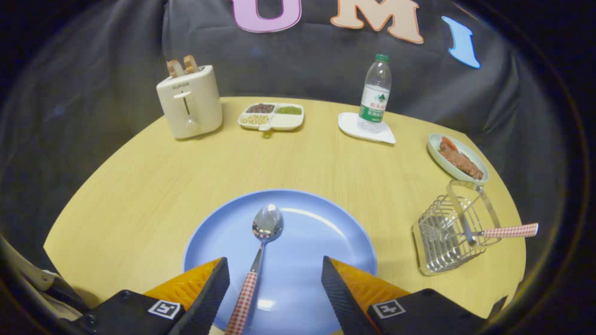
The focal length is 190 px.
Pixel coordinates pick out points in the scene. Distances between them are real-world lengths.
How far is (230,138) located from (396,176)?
1.169ft

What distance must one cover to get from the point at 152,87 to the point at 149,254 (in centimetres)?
78.5

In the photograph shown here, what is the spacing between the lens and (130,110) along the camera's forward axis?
55.0 cm

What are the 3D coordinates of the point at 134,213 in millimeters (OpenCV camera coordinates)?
(-274, 82, 234)

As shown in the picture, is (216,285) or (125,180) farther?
(125,180)

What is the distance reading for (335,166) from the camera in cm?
35.0

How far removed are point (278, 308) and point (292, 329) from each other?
3.2 centimetres

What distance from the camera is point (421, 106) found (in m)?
0.614

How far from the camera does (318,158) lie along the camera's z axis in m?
0.367

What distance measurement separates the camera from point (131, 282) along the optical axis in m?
0.141

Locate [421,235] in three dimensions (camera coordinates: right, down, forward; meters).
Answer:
(0.173, 0.100, 0.214)

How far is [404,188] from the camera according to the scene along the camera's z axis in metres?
0.316

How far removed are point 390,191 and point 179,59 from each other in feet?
2.946

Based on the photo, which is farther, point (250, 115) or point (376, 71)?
point (250, 115)

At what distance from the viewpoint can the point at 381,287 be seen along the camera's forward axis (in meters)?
0.086

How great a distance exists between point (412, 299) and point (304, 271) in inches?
5.93

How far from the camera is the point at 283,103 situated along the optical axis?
1.919 feet

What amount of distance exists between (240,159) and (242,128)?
0.127 meters

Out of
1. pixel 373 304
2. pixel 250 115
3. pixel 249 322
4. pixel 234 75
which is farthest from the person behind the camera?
pixel 234 75

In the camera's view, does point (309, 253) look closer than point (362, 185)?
Yes

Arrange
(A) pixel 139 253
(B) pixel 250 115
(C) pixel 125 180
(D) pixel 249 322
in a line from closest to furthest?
(D) pixel 249 322
(A) pixel 139 253
(C) pixel 125 180
(B) pixel 250 115

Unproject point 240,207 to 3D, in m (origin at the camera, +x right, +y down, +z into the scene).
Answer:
(-0.075, 0.060, 0.240)

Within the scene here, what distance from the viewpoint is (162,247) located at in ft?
0.648
